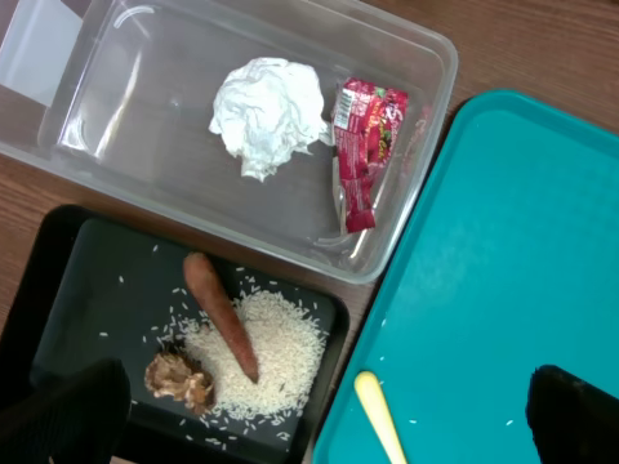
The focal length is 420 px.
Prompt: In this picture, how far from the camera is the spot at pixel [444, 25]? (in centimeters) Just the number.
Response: 39.4

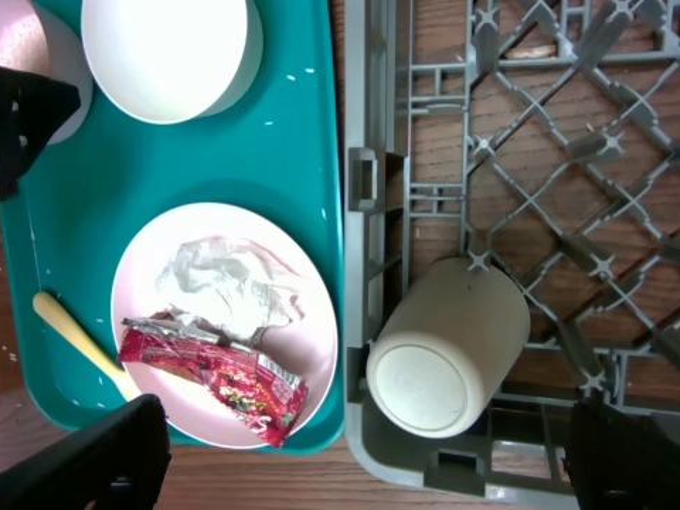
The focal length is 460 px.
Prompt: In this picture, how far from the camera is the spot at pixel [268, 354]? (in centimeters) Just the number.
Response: 34.9

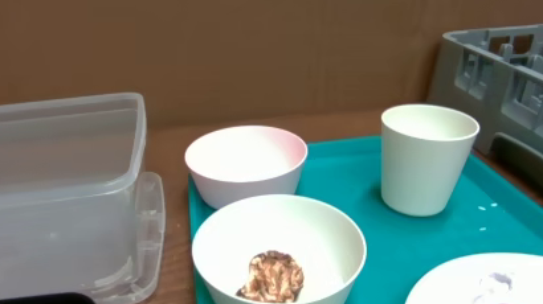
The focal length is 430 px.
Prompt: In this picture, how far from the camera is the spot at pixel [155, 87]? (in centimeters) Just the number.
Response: 58.9

